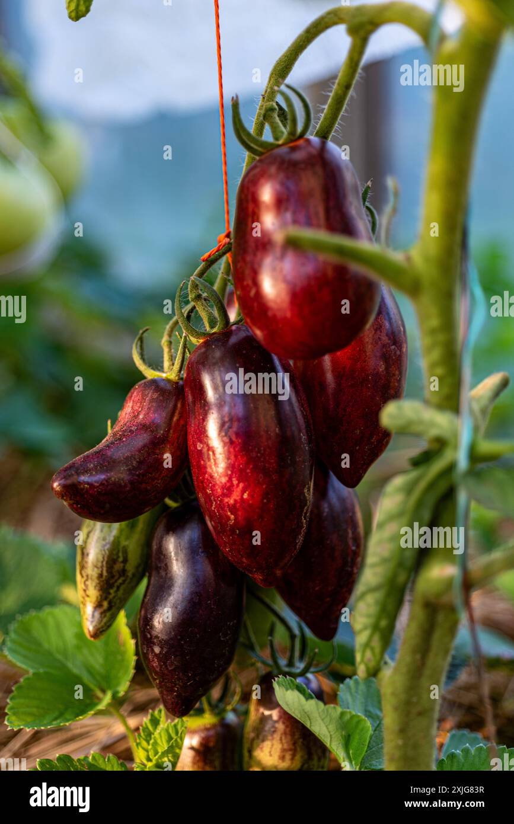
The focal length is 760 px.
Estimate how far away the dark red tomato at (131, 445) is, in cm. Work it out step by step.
Endpoints: (182, 383), (69, 509)
Physical size ~ 7.1 cm
Apparent size = sqrt((182 - 69)**2 + (509 - 383)**2) = 169 px
Depth = focal length * physical size / apparent size = 760 * 7.1 / 169 = 31.9 cm
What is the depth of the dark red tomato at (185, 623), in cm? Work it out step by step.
Endpoints: (201, 512), (166, 711)
Physical size ~ 9.2 cm
Apparent size = sqrt((201 - 166)**2 + (711 - 512)**2) = 202 px
Depth = focal length * physical size / apparent size = 760 * 9.2 / 202 = 34.6 cm
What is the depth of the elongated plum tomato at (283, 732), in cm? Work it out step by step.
Endpoints: (270, 672), (270, 771)
Physical size ~ 5.2 cm
Apparent size = 771 - 672 = 99 px
Depth = focal length * physical size / apparent size = 760 * 5.2 / 99 = 39.9 cm
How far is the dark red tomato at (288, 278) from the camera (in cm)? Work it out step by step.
Endpoints: (288, 144), (319, 358)
Physical size ~ 7.5 cm
Apparent size = sqrt((319 - 288)**2 + (358 - 144)**2) = 216 px
Depth = focal length * physical size / apparent size = 760 * 7.5 / 216 = 26.4 cm
